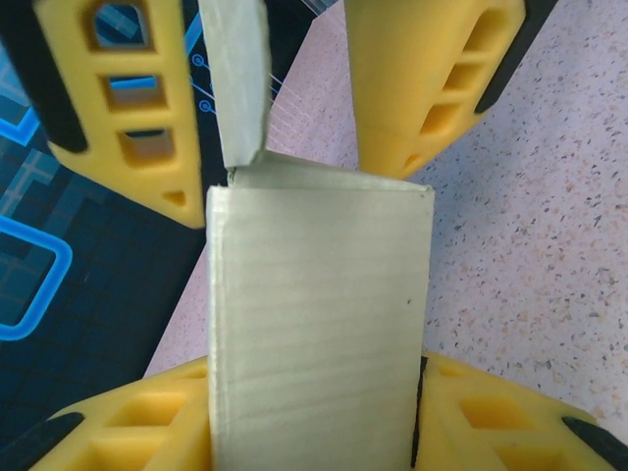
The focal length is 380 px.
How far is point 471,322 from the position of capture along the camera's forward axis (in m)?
0.187

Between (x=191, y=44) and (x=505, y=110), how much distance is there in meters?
0.493

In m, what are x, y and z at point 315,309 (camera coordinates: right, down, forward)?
(0.000, 0.012, 0.063)

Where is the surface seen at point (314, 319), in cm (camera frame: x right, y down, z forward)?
(0.0, 1.4, 6.3)

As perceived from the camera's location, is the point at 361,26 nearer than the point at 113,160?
No

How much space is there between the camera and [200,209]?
0.292 feet

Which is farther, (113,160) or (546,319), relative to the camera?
(546,319)

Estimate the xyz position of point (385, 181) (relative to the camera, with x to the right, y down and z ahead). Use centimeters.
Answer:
(1.3, -1.0, 6.7)

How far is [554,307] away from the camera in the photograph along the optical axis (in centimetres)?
16.1

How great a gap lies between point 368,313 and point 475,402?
2.5 centimetres

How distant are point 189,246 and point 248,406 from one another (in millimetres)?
547

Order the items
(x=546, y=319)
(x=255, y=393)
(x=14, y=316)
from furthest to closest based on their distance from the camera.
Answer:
(x=14, y=316), (x=546, y=319), (x=255, y=393)

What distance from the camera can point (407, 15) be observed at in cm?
9.2

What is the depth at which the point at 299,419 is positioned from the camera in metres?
0.064

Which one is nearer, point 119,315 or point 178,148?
point 178,148

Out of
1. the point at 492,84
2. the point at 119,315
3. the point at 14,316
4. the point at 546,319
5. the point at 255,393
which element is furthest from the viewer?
the point at 119,315

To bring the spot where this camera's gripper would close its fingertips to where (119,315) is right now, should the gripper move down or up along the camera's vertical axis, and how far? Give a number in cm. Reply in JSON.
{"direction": "down", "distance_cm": 7.7}

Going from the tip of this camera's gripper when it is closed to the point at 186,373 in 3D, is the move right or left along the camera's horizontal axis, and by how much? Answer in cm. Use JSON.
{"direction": "left", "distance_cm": 2.7}

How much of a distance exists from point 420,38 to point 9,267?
21.67 inches

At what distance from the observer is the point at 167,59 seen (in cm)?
6.1

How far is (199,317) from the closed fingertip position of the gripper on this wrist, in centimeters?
39.2

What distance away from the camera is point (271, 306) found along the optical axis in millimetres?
61

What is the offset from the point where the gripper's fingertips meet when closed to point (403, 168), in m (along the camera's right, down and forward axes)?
(0.024, -0.053, 0.015)

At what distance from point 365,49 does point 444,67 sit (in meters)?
0.031

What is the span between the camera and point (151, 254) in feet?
1.799

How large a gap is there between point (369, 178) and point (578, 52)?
0.216 metres

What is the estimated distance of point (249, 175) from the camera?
60 mm
